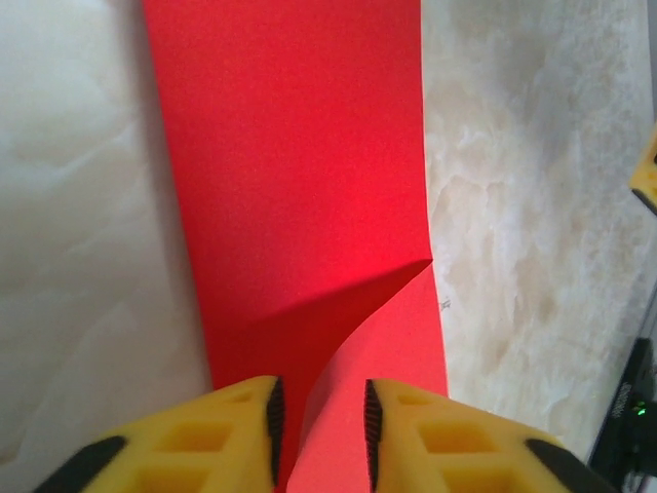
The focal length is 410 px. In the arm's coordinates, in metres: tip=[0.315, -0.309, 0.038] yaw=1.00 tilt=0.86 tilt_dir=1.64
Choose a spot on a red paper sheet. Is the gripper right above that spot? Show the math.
Red paper sheet: pixel (291, 98)
Where the gripper would land: (274, 378)
Offset right in the picture ≈ 0.004 m
Offset up in the picture ≈ 0.076 m
Picture right, in the arm's axes = (cos(yaw), sin(yaw)) = (cos(1.00), sin(1.00)) = (0.540, 0.841)
Picture up, in the arm's axes = (-sin(yaw), cos(yaw)) = (-0.841, 0.540)
Move = offset right × picture right + offset up × picture up = 0.004 × (0.540, 0.841) + 0.076 × (-0.841, 0.540) = (-0.062, 0.044) m
New position = tip + move = (0.315, -0.309) + (-0.062, 0.044) = (0.253, -0.265) m
Length of the move = √((-0.062)² + 0.044²) = 0.076 m
Lined up (within 0.02 m)? 0.076 ≥ 0.02, so no
